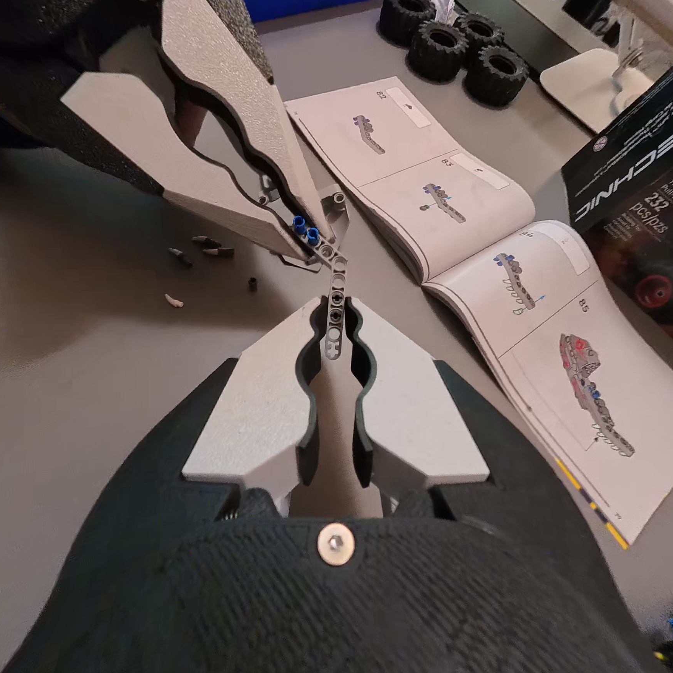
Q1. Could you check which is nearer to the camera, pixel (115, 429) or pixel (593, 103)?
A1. Pixel (115, 429) is closer to the camera.

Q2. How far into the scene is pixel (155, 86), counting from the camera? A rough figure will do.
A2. Around 13 centimeters.

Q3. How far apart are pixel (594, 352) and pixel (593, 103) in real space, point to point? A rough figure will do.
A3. Roughly 31 centimeters in a straight line.

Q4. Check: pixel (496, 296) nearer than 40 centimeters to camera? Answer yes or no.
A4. yes

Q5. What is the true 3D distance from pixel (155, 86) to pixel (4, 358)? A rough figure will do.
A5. Somewhere around 15 centimeters.

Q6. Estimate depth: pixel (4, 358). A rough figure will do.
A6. Maybe 16 centimeters.

